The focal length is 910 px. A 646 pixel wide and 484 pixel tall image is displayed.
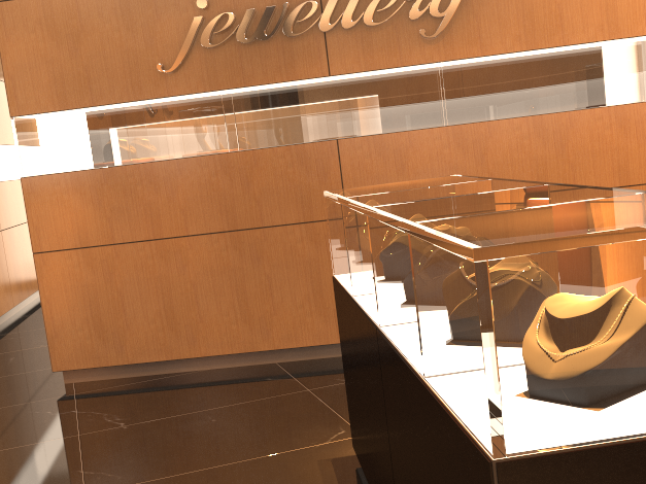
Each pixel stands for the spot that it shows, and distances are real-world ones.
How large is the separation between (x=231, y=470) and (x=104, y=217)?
2517mm

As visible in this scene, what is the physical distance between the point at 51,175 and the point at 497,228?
4.85 m

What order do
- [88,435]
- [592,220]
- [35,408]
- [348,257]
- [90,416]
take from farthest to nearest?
[35,408] → [90,416] → [88,435] → [348,257] → [592,220]

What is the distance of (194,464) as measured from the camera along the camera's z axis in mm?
4314

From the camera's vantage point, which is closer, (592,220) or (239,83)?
(592,220)

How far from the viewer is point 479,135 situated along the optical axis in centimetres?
586

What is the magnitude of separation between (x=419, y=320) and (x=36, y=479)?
2948 mm

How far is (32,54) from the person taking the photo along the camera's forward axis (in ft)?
19.8

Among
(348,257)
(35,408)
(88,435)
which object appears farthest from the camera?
(35,408)

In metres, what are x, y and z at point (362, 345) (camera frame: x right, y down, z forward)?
(0.14, 0.37, 3.25)

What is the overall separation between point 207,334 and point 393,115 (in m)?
1.91

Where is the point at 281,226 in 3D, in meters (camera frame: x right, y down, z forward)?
(-0.27, -0.10, 6.04)

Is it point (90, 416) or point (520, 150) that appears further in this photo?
point (520, 150)

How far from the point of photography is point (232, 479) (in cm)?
406

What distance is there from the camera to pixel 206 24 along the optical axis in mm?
5924

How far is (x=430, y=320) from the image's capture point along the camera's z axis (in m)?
1.99

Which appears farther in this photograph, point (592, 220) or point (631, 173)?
point (631, 173)

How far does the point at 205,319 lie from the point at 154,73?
5.44 feet

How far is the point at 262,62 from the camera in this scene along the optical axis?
19.4 feet

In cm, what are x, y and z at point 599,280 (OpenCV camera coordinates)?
(48, 7, 157)

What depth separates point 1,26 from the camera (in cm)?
604

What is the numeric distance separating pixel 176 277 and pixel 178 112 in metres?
1.09

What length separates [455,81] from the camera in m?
5.84
